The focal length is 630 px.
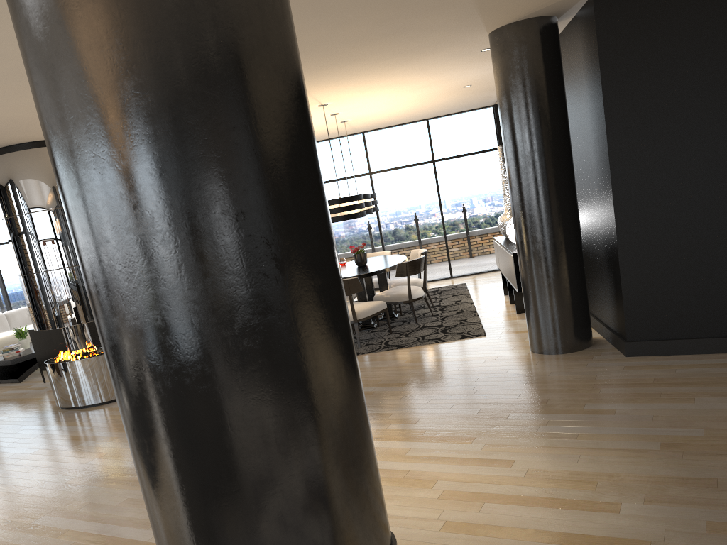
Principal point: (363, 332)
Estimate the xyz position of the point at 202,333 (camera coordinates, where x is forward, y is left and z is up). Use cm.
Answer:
(201, 52, 0)

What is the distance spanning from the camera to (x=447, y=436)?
13.6 ft

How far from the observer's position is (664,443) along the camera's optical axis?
3.47m

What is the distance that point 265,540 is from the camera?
2169 mm

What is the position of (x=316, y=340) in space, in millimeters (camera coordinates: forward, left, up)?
(2172, 164, -27)

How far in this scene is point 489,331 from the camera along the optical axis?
673 cm

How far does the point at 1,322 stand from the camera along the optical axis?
35.6 ft

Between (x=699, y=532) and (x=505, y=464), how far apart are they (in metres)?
1.12

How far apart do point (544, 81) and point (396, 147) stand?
19.3ft

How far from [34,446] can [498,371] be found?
4172mm

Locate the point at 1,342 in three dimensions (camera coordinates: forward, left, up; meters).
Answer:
(10.24, 5.92, -0.16)

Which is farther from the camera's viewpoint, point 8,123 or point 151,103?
point 8,123

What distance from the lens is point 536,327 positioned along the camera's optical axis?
553 centimetres

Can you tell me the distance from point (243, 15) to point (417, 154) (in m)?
9.06

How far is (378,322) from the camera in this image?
796cm

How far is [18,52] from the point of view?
11.5 feet

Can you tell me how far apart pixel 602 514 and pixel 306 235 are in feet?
6.25

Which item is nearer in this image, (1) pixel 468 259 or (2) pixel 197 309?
(2) pixel 197 309

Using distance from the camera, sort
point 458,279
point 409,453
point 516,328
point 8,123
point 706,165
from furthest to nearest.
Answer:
point 458,279 → point 516,328 → point 8,123 → point 706,165 → point 409,453

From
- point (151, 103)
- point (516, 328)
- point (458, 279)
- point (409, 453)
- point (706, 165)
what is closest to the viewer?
point (151, 103)

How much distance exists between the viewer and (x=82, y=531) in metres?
3.73

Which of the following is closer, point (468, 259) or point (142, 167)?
point (142, 167)

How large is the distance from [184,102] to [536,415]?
10.3 ft
